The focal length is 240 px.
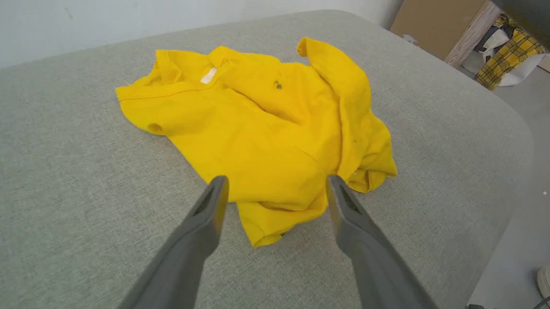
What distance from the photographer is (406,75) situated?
369 millimetres

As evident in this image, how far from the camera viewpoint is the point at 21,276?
141 millimetres

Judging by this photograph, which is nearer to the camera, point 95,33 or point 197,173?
point 197,173

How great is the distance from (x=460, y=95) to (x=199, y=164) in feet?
1.349

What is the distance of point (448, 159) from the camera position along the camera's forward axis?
10.58 inches

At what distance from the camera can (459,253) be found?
20.0 cm

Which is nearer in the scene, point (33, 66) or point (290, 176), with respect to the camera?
point (290, 176)

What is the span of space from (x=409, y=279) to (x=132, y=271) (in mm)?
158

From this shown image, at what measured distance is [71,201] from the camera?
0.170 metres

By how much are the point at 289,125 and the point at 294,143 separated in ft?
0.063

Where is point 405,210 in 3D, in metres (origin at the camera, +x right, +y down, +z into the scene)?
(0.121, 0.052, 0.219)

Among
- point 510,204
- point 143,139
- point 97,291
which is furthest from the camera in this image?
point 510,204

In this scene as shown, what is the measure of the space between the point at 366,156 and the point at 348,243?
12.8 cm

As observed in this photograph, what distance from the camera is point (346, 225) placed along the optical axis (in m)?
0.079

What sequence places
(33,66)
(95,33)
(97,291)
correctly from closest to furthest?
(97,291) → (33,66) → (95,33)

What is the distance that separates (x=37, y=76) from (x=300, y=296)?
0.336 metres

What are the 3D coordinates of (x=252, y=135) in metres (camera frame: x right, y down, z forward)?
(-0.018, -0.015, 0.187)

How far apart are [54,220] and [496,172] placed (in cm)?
41.9

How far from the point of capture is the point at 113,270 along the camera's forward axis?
15.1 cm

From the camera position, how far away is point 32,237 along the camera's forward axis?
15.4cm

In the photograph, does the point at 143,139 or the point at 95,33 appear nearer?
the point at 143,139

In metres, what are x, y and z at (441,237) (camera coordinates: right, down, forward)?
(0.148, 0.074, 0.209)

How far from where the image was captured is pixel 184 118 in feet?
0.676
